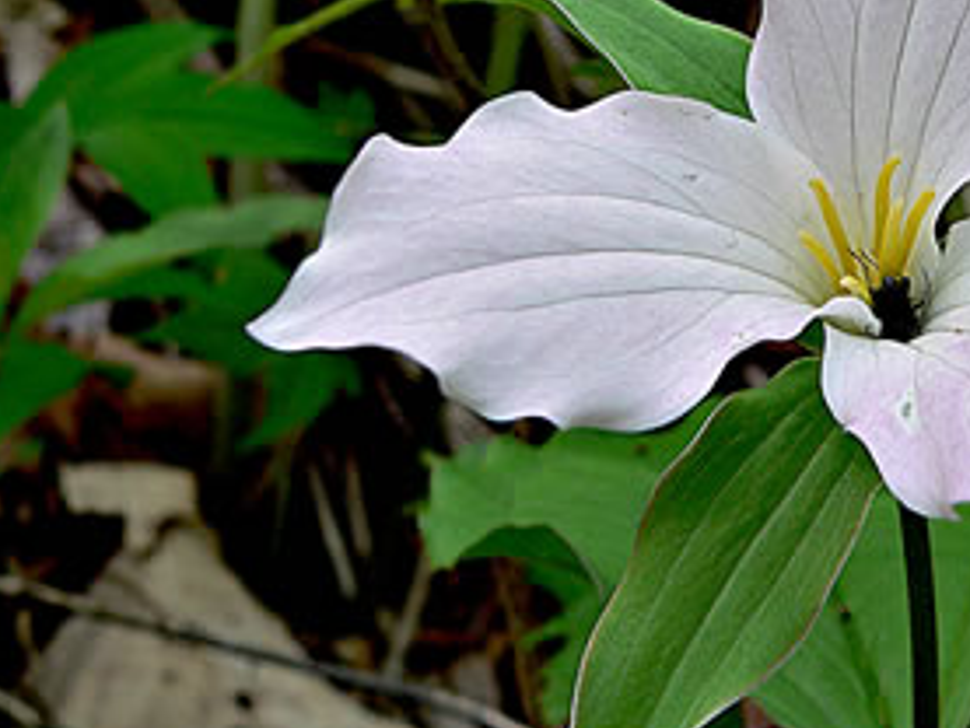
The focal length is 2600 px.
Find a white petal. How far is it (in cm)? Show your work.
Location: (562, 257)
Edges: (288, 285), (814, 215)
Size in pixels = √((814 − 288)² + (285 − 215)²) = 531 px
Physical size ≈ 4.7 cm
Distance from the camera = focal length × physical size / size in pixels = 2600 × 4.7 / 531 = 23.0 cm
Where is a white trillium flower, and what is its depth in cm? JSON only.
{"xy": [849, 180], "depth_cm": 25.7}
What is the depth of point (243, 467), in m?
0.402
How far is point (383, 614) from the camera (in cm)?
39.6
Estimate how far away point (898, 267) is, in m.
0.254
